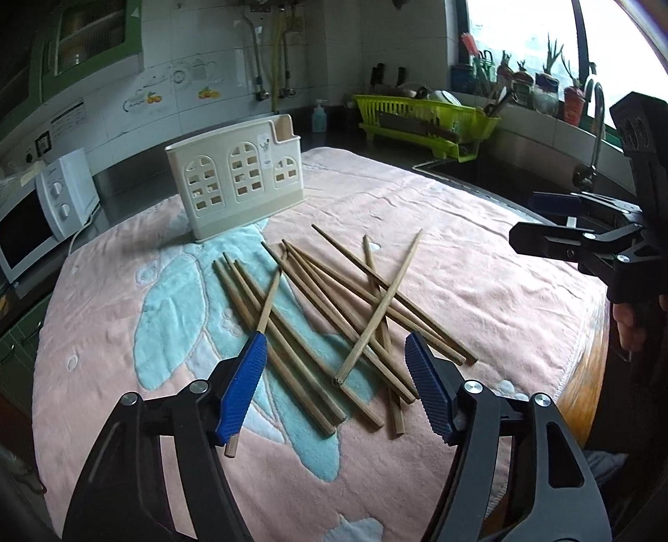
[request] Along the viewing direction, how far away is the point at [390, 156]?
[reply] Somewhere near 69.1 cm.
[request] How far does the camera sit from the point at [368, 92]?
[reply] Estimated at 107.5 cm.
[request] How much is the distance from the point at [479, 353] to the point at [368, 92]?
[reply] ~131.6 cm
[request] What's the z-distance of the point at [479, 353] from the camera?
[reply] 18.6 cm, roughly.
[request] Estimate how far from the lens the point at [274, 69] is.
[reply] Looks like 89.6 cm.
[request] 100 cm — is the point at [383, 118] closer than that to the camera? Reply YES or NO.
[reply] YES
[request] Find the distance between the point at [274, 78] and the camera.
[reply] I'd say 92.9 cm.
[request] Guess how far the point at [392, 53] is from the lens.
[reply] That's 85.5 cm.
